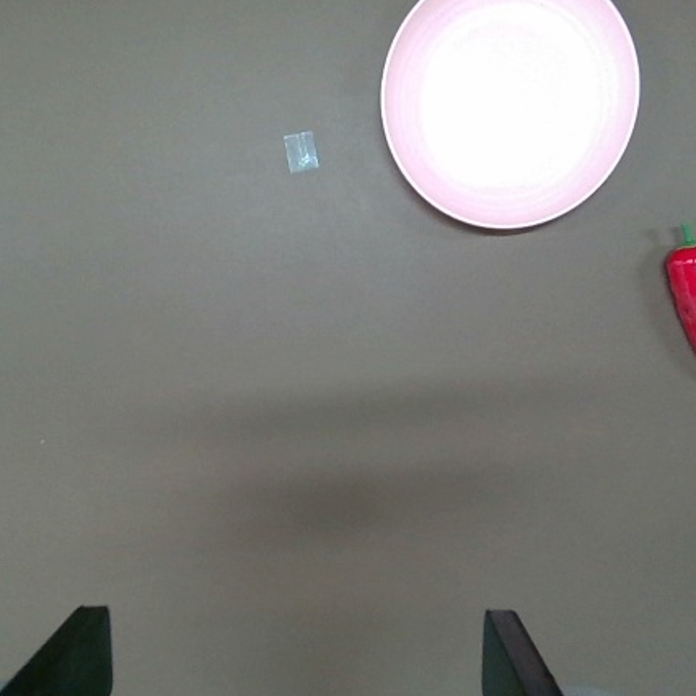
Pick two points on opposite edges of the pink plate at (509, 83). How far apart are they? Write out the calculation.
Actual span ≈ 19.7 cm
Edge pixels: (382, 107), (638, 107)
Span in pixels = 638 − 382 = 256 px
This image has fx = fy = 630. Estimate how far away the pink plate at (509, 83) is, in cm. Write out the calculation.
Depth = focal length × actual span / span in pixels = 630 × 19.7 / 256 = 48.5 cm
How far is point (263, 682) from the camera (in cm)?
61.1
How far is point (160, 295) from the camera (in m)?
0.548
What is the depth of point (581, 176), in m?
0.498
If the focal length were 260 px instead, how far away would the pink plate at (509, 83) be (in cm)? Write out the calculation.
Depth = focal length × actual span / span in pixels = 260 × 19.7 / 256 = 20.0 cm
